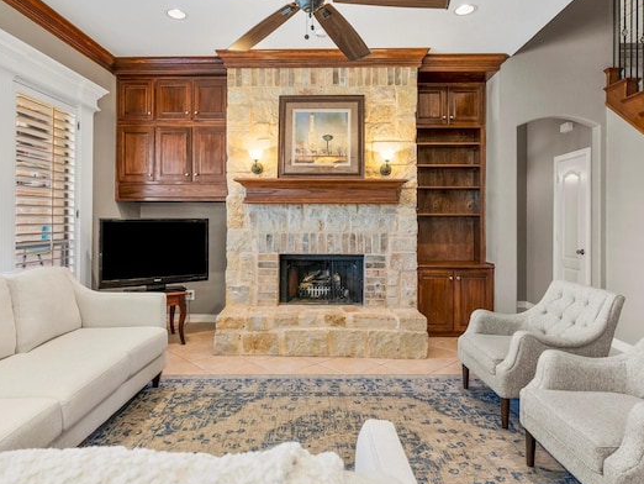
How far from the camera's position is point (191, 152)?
4.35 metres

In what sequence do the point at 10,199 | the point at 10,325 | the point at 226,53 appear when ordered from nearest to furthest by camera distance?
the point at 10,325
the point at 10,199
the point at 226,53

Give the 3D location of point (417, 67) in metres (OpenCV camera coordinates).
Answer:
(0.97, -1.78, 4.10)

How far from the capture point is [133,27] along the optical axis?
344 centimetres

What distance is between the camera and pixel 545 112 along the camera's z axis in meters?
4.27

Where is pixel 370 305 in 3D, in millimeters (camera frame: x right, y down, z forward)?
(492, 638, 4215)

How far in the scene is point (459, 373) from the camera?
350cm

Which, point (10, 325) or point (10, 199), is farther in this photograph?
point (10, 199)

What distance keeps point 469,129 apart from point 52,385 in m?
4.45

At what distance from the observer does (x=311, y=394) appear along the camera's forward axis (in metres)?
3.02

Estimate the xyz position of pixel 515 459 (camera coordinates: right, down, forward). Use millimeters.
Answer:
(1030, 1159, 2286)

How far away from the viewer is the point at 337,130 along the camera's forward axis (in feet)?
13.6

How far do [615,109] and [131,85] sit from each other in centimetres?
500

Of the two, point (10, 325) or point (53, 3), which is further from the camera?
point (53, 3)

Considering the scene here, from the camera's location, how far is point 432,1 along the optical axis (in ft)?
6.86

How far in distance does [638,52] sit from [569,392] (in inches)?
174

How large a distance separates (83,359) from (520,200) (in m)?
5.37

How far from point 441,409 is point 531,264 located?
3.48 meters

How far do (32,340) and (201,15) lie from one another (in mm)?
2668

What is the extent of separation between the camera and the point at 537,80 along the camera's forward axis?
4.24 meters

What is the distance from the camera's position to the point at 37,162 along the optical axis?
3.25 m

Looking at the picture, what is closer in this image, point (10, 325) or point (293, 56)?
point (10, 325)

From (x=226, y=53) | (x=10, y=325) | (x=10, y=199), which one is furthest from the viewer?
(x=226, y=53)
